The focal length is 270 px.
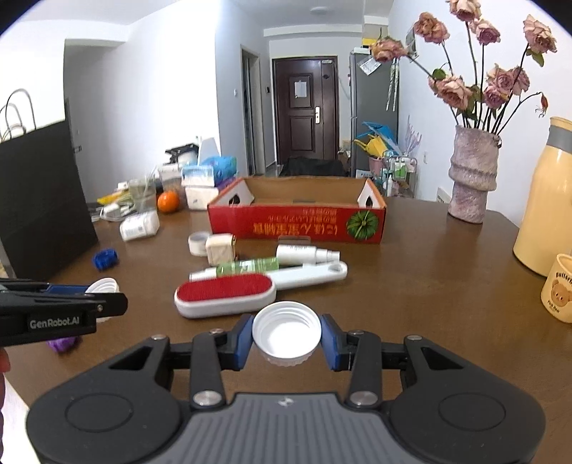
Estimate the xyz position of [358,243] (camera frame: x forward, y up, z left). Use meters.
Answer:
(0.474, 0.026, -0.130)

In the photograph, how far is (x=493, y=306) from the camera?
11.76 inches

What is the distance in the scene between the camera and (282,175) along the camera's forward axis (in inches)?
76.50

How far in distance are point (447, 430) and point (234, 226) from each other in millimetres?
482

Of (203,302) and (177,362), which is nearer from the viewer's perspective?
(177,362)

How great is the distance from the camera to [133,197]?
65.2 cm

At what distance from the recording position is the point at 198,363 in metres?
0.072

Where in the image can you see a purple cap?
(63, 344)

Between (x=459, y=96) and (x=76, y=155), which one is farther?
(x=76, y=155)

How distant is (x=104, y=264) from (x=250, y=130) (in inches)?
146.54

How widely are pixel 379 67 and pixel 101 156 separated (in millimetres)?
3959

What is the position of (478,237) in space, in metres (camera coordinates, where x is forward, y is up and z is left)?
(0.491, 0.046, -0.433)

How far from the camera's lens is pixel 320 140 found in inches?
177.30

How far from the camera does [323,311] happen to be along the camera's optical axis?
324mm

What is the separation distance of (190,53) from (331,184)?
113.25 inches

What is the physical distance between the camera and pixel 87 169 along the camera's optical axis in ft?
10.614

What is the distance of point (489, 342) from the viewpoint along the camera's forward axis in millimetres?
246
